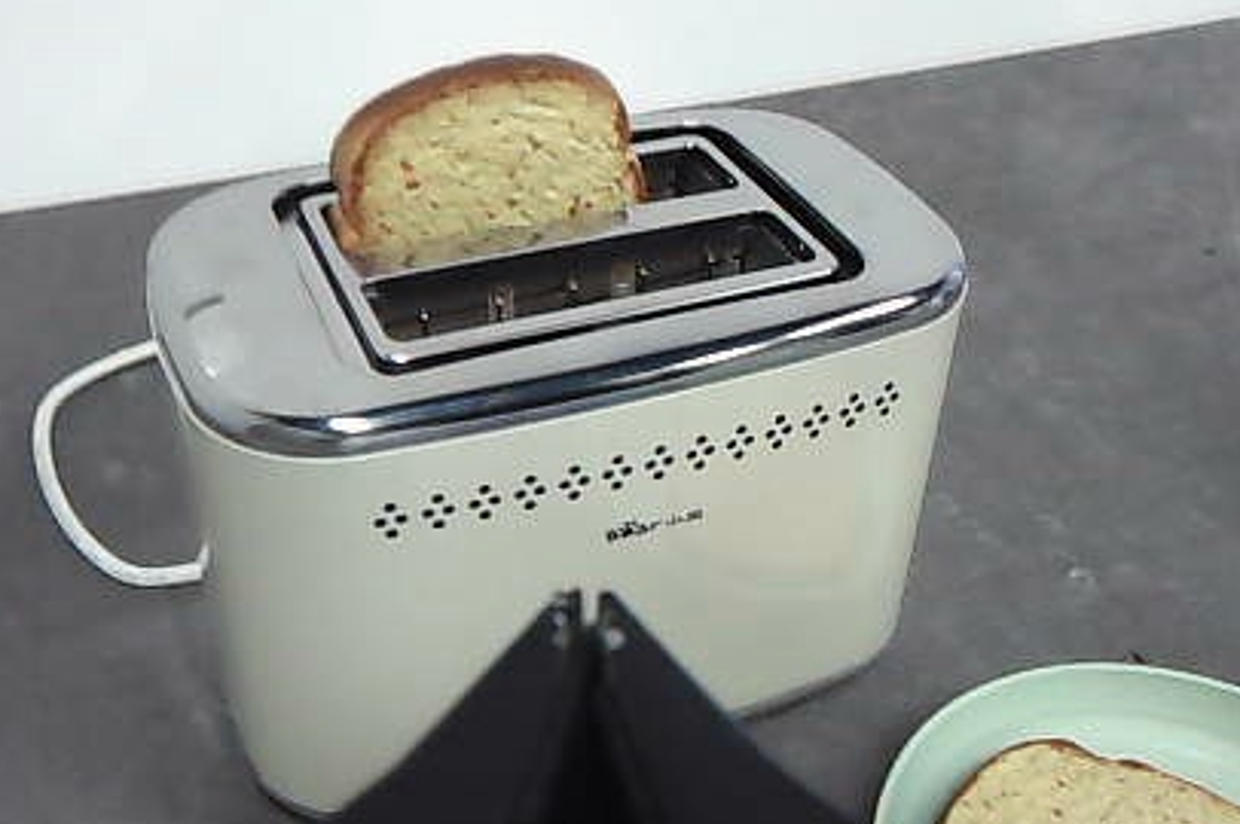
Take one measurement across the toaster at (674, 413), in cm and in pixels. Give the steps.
Real size ≈ 23.3 cm
Edge pixels: (197, 513), (948, 357)
Size in the image = sqrt((948 - 197)^2 + (513 - 357)^2) = 767 px
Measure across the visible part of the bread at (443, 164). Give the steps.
Real size ≈ 9.8 cm
Edge pixels: (341, 189), (626, 121)
Size in the image = sqrt((626 - 341)^2 + (189 - 121)^2) = 293 px
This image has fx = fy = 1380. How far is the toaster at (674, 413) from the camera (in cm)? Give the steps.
Depth = focal length * real size / size in the image = 1380 * 23.3 / 767 = 41.9 cm
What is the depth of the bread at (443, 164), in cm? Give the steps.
Depth = focal length * real size / size in the image = 1380 * 9.8 / 293 = 46.2 cm
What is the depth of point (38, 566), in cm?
58.3
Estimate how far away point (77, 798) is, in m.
0.49
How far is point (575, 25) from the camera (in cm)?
91.3
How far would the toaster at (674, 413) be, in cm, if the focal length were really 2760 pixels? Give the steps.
Depth = focal length * real size / size in the image = 2760 * 23.3 / 767 = 83.8 cm
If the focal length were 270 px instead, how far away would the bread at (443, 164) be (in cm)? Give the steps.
Depth = focal length * real size / size in the image = 270 * 9.8 / 293 = 9.0 cm
